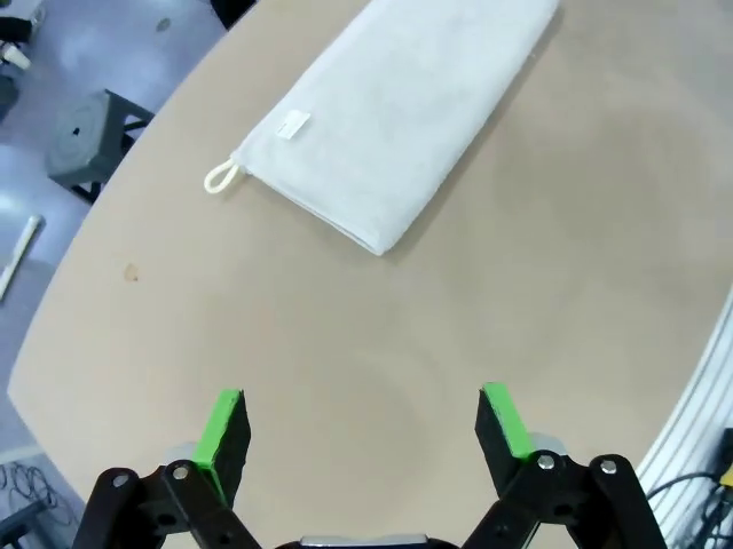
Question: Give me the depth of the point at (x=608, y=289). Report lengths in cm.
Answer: About 31.8cm.

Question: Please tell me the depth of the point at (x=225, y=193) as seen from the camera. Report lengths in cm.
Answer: About 36.7cm.

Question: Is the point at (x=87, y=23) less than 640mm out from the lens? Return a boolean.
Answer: False

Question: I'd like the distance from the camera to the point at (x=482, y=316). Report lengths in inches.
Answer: About 12.9in.

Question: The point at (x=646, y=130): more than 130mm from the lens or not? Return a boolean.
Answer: True

